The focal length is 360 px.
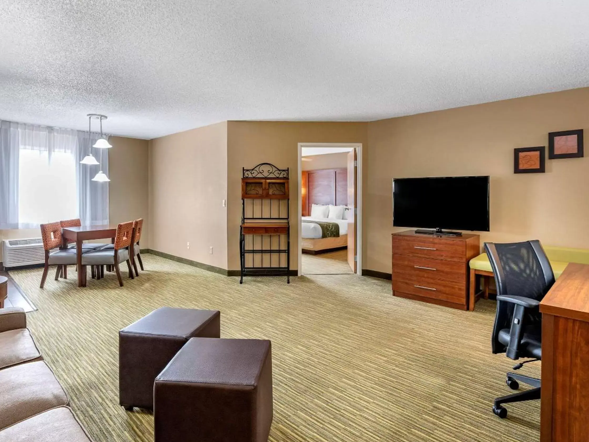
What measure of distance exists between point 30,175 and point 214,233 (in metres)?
3.28

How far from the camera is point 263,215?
5.70m

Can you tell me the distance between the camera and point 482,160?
4.34 meters

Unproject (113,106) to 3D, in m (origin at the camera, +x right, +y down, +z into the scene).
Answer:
(-2.36, -1.50, 4.77)

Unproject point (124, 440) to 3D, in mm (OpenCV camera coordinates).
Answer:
(-869, 1129, 1852)

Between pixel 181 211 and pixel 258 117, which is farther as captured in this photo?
pixel 181 211

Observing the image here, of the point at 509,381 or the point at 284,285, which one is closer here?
the point at 509,381

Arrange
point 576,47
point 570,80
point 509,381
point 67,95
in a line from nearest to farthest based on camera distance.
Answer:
point 509,381 → point 576,47 → point 570,80 → point 67,95

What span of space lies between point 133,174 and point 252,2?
611 centimetres

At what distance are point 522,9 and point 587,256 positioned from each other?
2682mm

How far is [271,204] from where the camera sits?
5.67m

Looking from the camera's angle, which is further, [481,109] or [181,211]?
[181,211]

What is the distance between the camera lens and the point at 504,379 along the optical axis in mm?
2401

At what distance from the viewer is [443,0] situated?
6.90ft

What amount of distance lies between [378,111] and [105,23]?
3349 millimetres

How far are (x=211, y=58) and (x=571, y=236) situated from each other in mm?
4077

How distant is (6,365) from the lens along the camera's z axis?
1.69m

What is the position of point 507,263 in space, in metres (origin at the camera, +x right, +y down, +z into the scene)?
(1.39, 0.28, 2.28)

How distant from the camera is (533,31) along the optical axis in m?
2.46

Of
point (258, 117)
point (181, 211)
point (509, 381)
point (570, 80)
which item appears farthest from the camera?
point (181, 211)

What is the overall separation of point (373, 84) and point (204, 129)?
3.40m

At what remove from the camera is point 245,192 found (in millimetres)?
5459

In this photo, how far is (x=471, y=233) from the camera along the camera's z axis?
444 cm
